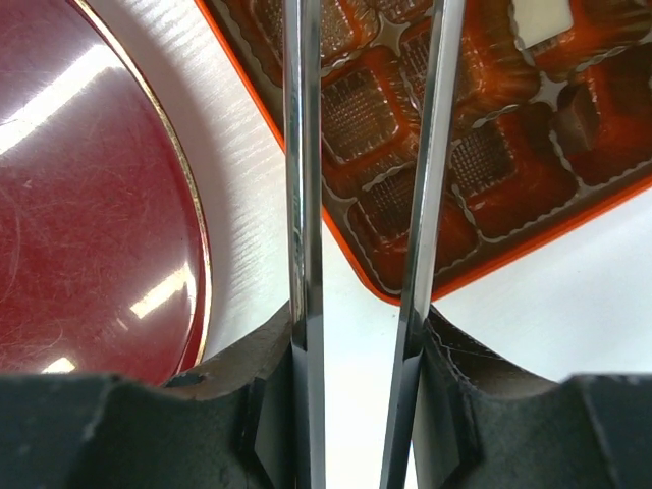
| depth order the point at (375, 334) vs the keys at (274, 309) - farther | not in this picture |
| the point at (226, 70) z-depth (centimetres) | 19.1 |
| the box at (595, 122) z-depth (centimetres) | 18.5 |
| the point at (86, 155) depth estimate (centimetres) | 19.9 |
